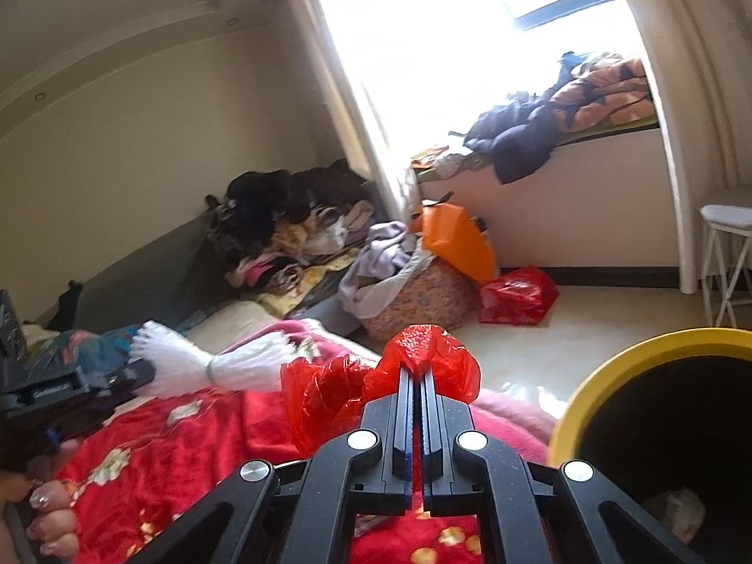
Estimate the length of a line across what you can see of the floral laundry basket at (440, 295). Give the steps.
True size ≈ 46.4 cm
Edges: (389, 339), (465, 276)
Apparent size = √((465 - 389)² + (339 - 276)²) = 99 px
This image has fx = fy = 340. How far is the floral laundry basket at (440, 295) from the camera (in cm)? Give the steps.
Depth = focal length · true size / apparent size = 340 · 46.4 / 99 = 159.4 cm
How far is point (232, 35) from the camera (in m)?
2.05
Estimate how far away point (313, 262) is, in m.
1.83
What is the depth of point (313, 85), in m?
2.27
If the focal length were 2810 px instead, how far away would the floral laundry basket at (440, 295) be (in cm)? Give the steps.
Depth = focal length · true size / apparent size = 2810 · 46.4 / 99 = 1317.0 cm
